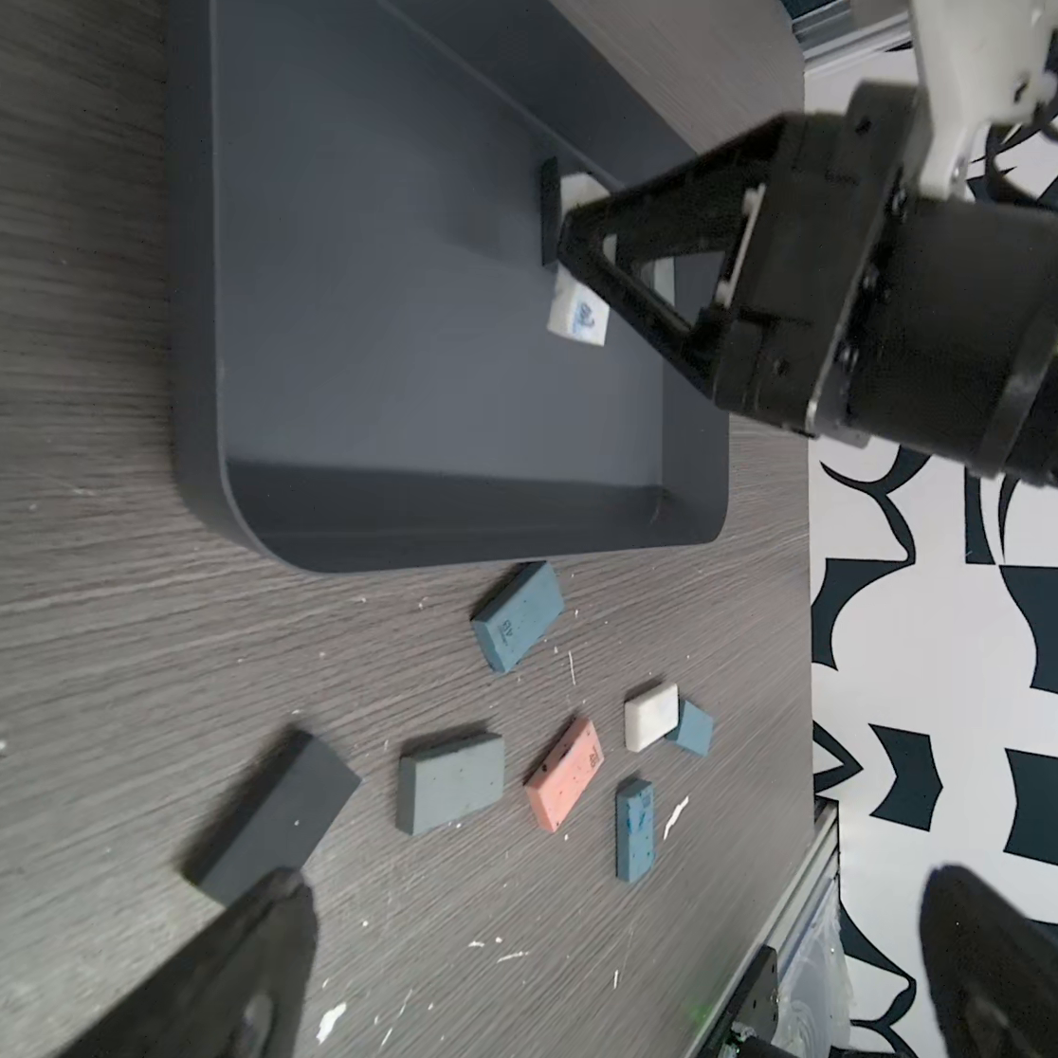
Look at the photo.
(1) If a point cloud filter discards everything nearer than a cutoff distance, which of the white eraser at (x=648, y=708) or the dark grey eraser at (x=300, y=788) could survive while the other is cut?
Solution: The white eraser.
(2) If someone denied that the dark grey eraser at (x=300, y=788) is farther from the camera than the white eraser at (x=648, y=708), would they be right or wrong?
Solution: Right.
(3) Which is horizontally closer to the right edge of the image, the dark grey eraser at (x=300, y=788) or the white eraser at (x=648, y=708)?
Solution: The white eraser.
(4) If I tell someone standing where the camera is to look left of the white eraser at (x=648, y=708) to find the dark grey eraser at (x=300, y=788), is that correct advice?
Solution: Yes.
